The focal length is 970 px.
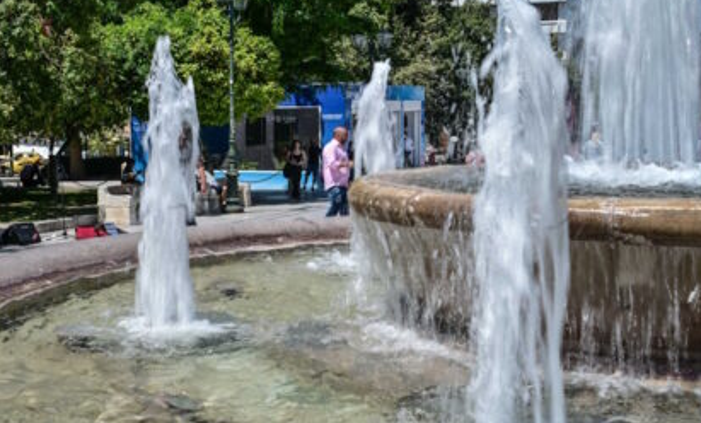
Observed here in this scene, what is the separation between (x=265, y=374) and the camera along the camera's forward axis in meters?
5.46

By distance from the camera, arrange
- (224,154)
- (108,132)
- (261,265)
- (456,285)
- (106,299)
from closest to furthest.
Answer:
(456,285) → (106,299) → (261,265) → (224,154) → (108,132)

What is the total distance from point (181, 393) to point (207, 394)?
142 mm

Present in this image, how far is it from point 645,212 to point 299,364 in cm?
209

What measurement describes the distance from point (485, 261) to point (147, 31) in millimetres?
19582

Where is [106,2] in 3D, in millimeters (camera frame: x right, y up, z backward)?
(-6000, 5146, -23177)

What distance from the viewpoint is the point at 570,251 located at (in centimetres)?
519

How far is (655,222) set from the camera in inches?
195

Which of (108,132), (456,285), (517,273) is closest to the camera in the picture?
(517,273)

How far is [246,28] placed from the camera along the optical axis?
80.5 ft

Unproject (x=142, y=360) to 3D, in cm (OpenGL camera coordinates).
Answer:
(-124, -89, -574)

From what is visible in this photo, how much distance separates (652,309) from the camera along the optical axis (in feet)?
17.2

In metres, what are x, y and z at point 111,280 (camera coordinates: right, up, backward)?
(-2.02, -0.59, -8.08)

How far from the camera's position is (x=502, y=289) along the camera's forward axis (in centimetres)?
468

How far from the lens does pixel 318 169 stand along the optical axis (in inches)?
1299

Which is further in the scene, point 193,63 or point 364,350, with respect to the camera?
point 193,63

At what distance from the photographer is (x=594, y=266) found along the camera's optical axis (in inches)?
206

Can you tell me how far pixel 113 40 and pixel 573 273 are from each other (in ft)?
62.4

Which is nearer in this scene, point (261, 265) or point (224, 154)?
point (261, 265)

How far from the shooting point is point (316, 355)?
5.87 meters

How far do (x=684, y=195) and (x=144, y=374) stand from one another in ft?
10.9

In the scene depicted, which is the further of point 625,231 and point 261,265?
point 261,265

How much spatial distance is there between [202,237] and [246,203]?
45.9ft
